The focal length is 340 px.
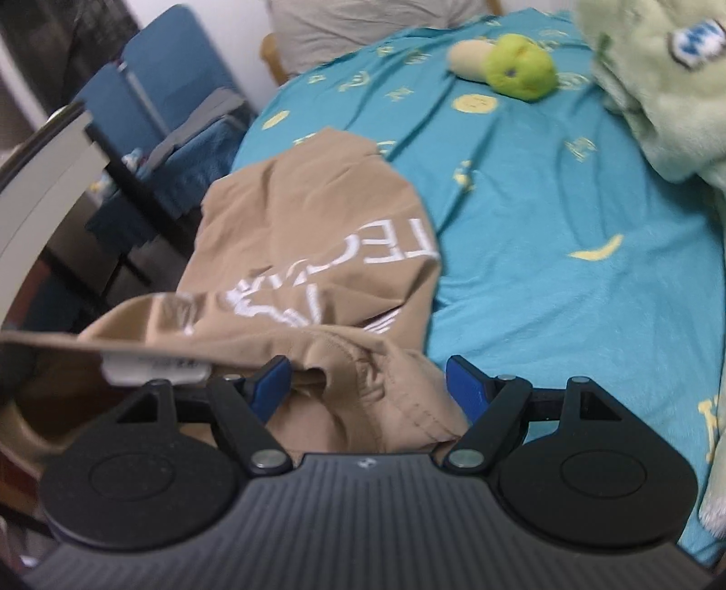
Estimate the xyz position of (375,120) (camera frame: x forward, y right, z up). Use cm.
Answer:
(48.7, 0.9, 25.1)

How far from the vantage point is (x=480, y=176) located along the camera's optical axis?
0.313 metres

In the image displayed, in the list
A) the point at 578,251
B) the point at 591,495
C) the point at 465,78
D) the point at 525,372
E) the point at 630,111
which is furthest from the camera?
the point at 465,78

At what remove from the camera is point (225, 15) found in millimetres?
881

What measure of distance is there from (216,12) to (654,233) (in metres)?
1.421

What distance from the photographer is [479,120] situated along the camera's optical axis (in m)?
0.394

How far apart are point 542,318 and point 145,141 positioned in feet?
5.142

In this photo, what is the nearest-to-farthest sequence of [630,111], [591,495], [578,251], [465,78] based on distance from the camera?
[591,495] → [578,251] → [630,111] → [465,78]

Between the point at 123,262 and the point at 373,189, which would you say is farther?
the point at 123,262

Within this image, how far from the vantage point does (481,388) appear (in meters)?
0.103

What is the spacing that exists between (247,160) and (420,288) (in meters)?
0.515

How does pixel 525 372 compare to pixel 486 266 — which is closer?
pixel 525 372

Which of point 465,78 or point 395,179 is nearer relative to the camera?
point 395,179

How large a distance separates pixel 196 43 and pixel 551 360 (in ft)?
4.729

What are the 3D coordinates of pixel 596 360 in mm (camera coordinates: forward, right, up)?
(177, 145, -50)

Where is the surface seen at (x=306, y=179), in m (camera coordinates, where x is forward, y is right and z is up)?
(0.380, -0.073, 0.119)

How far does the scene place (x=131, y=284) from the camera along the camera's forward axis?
4.517ft

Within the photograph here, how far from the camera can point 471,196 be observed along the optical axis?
302 millimetres

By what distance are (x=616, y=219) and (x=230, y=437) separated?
0.326 m

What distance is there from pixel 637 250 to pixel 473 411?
8.29 inches

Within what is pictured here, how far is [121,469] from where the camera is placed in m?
0.043

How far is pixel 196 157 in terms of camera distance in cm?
91.7

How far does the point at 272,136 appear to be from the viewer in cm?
62.7
